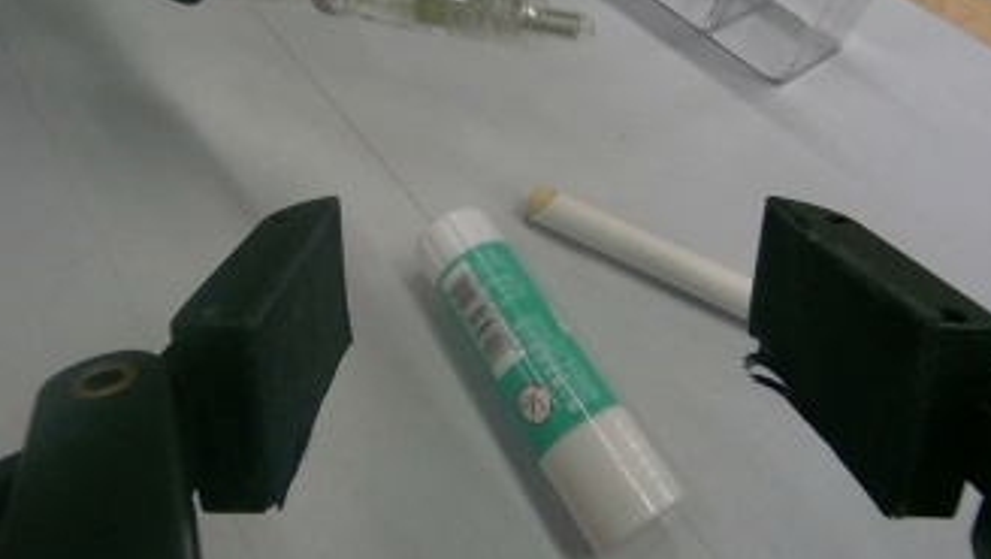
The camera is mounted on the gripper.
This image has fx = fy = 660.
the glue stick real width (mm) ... 24
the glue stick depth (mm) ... 164
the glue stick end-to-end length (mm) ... 94
